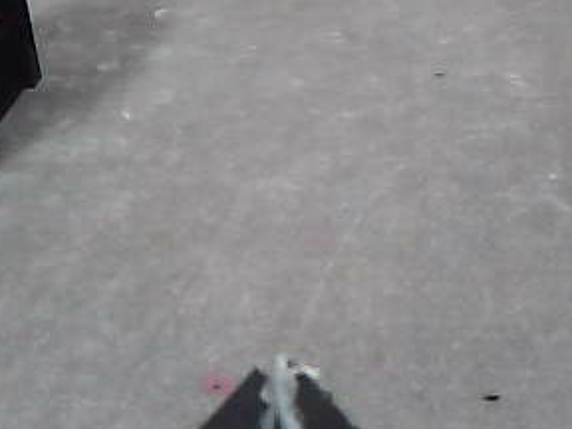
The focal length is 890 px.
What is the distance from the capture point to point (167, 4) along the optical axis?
57.9 centimetres

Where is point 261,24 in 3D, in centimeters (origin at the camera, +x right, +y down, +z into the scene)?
(-1.5, -11.6, 54.8)

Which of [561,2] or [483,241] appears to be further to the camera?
[561,2]

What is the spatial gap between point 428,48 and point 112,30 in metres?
0.19

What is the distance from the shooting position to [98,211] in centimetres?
37.9

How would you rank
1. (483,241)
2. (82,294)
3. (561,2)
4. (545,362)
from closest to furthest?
(545,362) < (82,294) < (483,241) < (561,2)

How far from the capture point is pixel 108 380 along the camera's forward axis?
29.5 centimetres

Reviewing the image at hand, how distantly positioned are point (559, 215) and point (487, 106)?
0.10 meters

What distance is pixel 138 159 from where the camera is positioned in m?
0.42

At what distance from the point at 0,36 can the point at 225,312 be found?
0.21 m

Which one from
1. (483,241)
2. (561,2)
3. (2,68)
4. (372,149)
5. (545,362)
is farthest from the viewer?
(561,2)

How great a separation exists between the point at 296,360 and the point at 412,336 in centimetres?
4.1

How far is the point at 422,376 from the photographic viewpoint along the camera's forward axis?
29.4 cm

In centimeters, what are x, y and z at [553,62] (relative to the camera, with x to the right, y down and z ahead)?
(14.7, -8.4, 49.3)

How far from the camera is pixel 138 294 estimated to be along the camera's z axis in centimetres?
33.2

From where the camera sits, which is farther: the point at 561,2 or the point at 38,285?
the point at 561,2

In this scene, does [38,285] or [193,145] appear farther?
[193,145]

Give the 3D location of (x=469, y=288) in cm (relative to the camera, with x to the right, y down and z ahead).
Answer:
(6.8, 2.8, 33.1)

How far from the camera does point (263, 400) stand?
0.376 feet

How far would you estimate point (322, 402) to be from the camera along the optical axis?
0.11 m

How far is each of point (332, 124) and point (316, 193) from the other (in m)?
0.06

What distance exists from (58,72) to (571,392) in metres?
0.33

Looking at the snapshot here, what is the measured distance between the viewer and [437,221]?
368 millimetres
